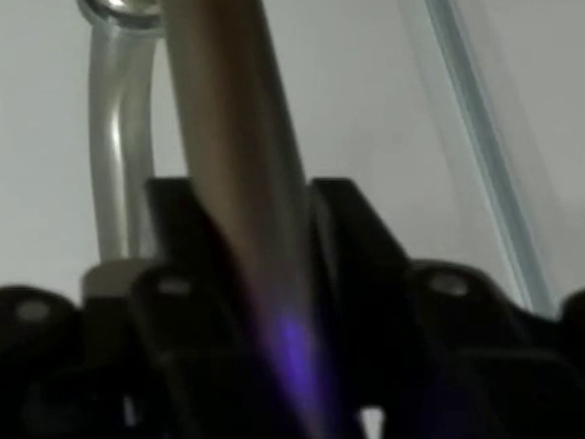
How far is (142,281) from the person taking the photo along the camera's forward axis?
0.128 metres

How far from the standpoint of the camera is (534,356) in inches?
4.53

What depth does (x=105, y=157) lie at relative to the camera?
26.6 centimetres

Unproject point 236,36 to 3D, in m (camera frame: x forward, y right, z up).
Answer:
(0.165, -0.009, 0.031)

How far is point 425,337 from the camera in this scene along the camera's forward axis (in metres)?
0.125

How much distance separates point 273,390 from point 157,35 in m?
0.157

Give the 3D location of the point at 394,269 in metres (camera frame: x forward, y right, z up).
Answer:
(0.141, 0.013, -0.007)

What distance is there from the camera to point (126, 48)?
24.5 centimetres

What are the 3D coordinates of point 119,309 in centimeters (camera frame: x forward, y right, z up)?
(13.0, -2.3, -1.2)

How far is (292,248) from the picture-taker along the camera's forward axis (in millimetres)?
150

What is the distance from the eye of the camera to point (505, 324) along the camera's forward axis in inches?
5.13

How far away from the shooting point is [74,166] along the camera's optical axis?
80.1 cm

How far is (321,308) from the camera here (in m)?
0.150
